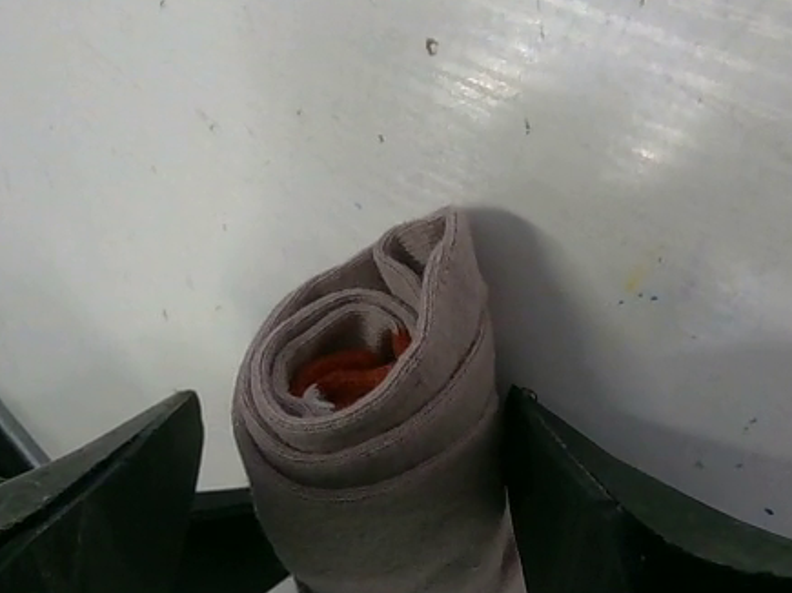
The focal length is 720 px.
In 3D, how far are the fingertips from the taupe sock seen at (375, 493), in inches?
1.1in
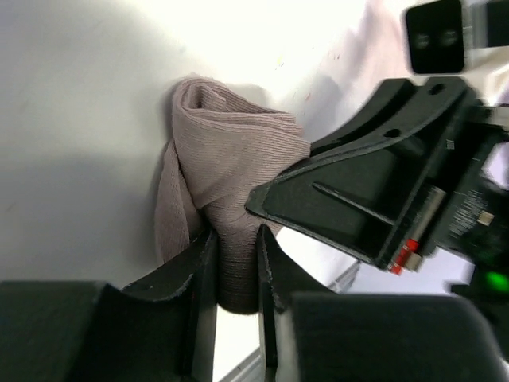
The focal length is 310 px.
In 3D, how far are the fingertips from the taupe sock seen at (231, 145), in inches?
1.8in
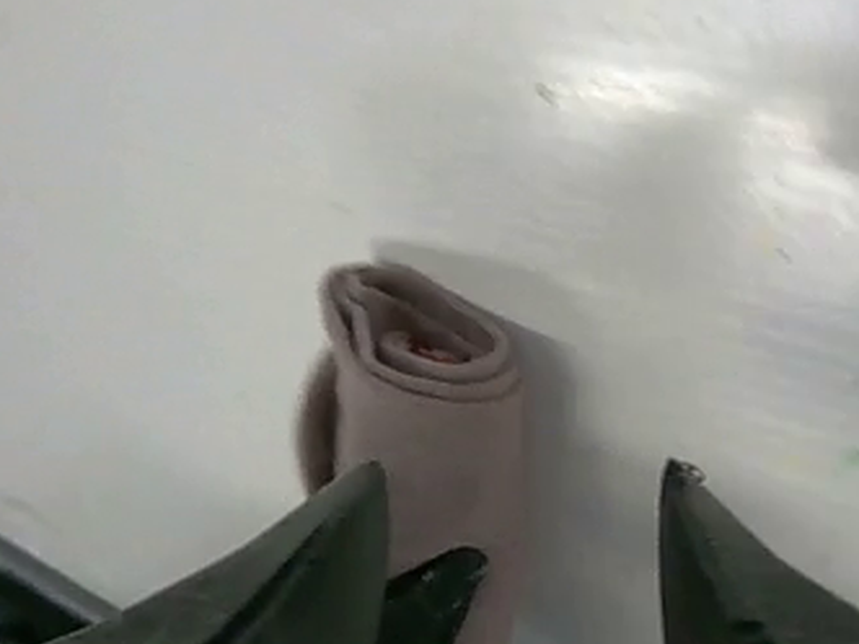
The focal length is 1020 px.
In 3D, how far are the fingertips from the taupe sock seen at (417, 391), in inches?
3.7in
